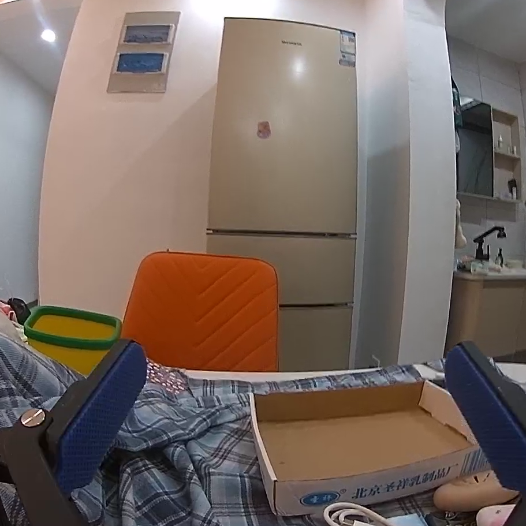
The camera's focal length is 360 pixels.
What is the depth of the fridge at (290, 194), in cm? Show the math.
Actual size ≈ 51.7 cm
Opposite edges: (208, 191), (356, 197)
Apparent size = √((356 − 208)² + (197 − 191)²) = 148 px
Depth = focal length × actual size / apparent size = 360 × 51.7 / 148 = 125.8 cm
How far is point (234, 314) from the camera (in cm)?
73.6
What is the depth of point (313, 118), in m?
1.216
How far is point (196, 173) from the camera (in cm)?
164.0
